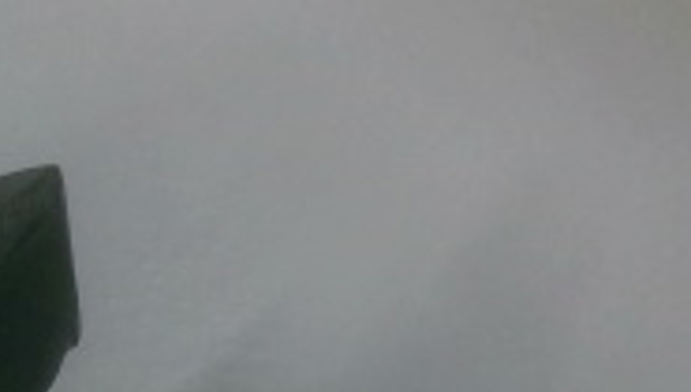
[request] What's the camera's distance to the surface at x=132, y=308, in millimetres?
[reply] 142 mm, roughly.
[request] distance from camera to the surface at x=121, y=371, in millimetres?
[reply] Maybe 136 mm.
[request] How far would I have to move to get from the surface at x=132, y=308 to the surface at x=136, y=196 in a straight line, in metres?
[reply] ~0.02 m
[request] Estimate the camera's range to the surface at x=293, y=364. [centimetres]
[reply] Estimated at 14 cm.
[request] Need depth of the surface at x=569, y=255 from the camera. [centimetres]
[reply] I'd estimate 16 cm.
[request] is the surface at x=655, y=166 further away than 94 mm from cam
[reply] yes
